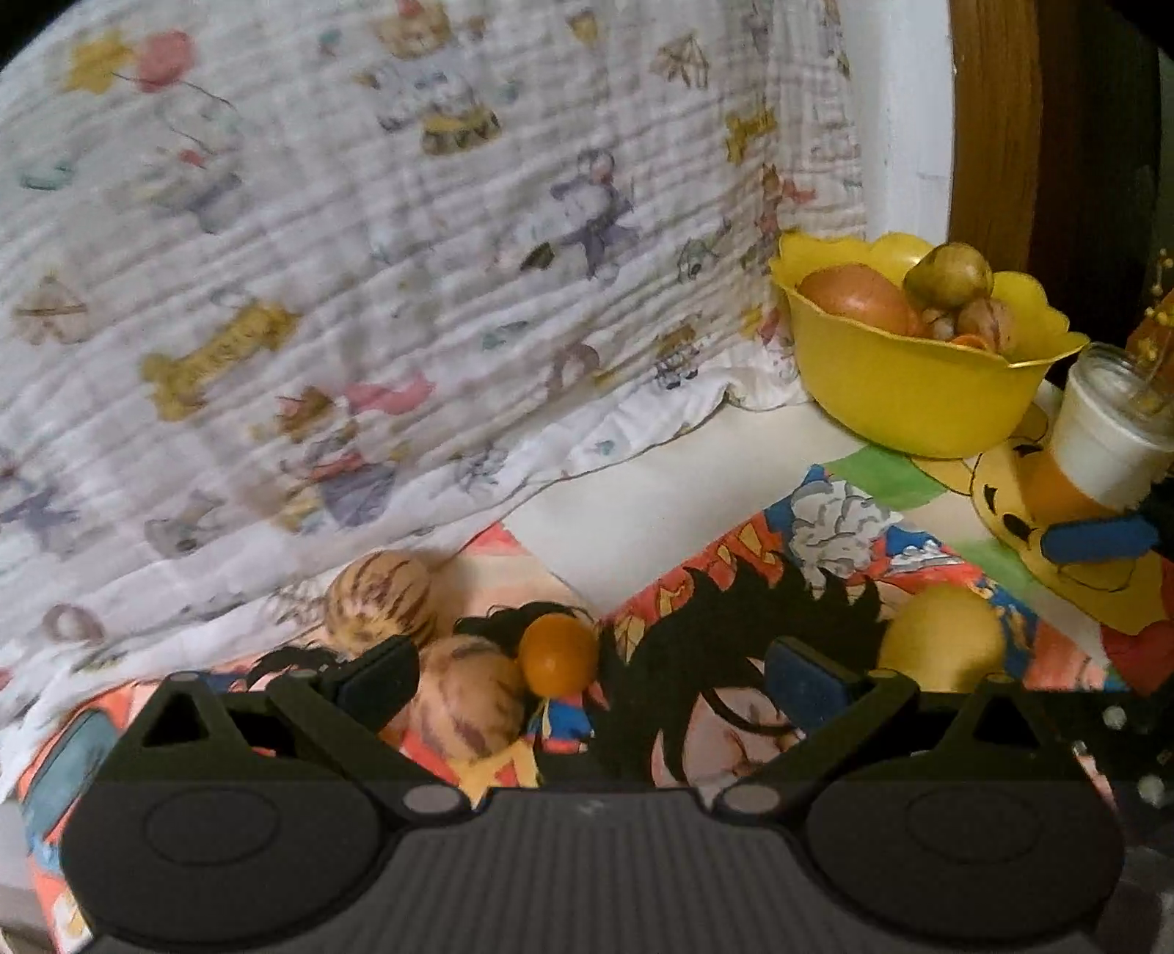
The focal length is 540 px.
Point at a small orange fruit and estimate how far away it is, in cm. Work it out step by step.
Pixel: (558, 654)
Edge pixels: (558, 612), (558, 699)
Size in pixels = 699 − 612 = 87 px
True size ≈ 3.6 cm
Depth = focal length × true size / size in pixels = 540 × 3.6 / 87 = 22.3 cm
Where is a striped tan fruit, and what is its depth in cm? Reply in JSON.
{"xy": [470, 698], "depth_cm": 18.6}
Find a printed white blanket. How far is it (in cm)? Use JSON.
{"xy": [367, 257], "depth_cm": 19.5}
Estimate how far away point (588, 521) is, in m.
0.302
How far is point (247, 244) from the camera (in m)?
0.161
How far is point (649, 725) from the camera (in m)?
0.207
